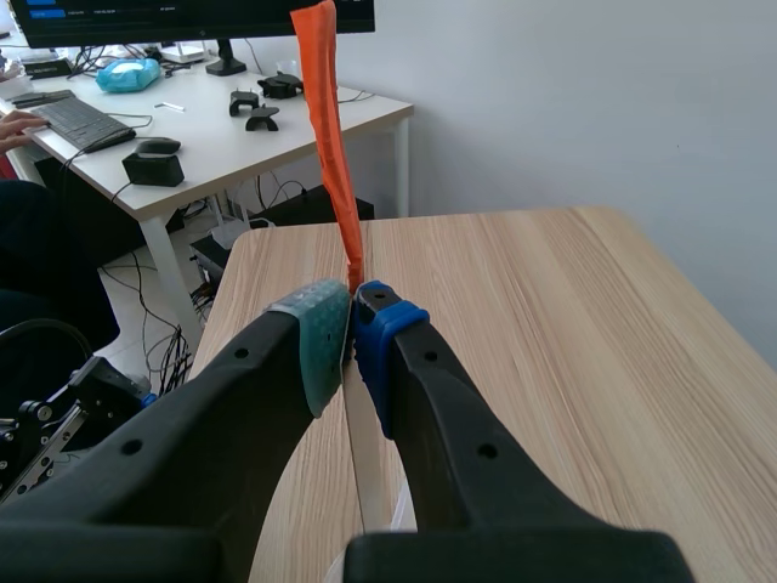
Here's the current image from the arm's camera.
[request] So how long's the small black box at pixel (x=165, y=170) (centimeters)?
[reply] 9.8 centimeters.
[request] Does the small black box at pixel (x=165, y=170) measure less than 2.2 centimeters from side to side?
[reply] No.
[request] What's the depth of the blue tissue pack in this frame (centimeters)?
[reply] 133.1 centimeters.
